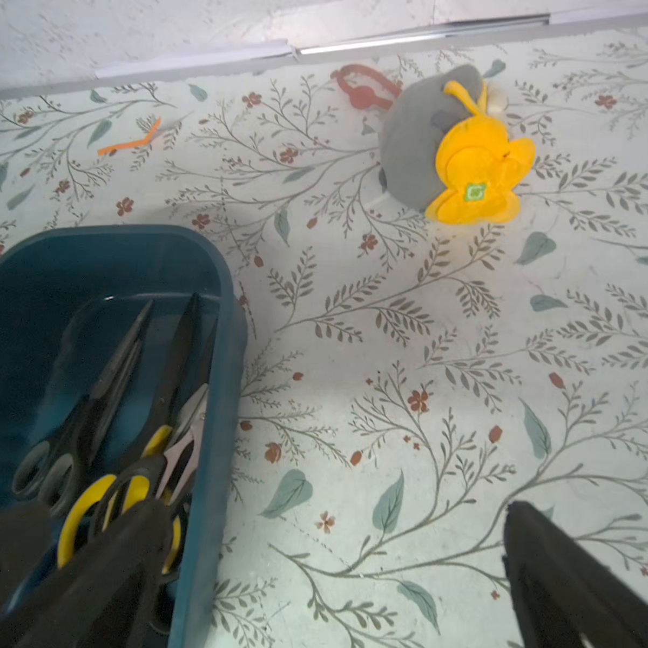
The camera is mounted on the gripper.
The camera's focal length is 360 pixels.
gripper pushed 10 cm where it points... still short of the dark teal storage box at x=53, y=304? yep
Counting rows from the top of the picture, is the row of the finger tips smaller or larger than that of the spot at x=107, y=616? smaller
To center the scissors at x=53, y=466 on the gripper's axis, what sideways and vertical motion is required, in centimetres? left: 17.2, then down: 8.8
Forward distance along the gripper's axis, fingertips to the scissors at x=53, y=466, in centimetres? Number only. 9.6
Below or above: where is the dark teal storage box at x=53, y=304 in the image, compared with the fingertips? above
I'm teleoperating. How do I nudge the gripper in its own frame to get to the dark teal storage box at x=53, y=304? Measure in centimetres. left: 20.3, then down: 2.2, then forward: 17.4
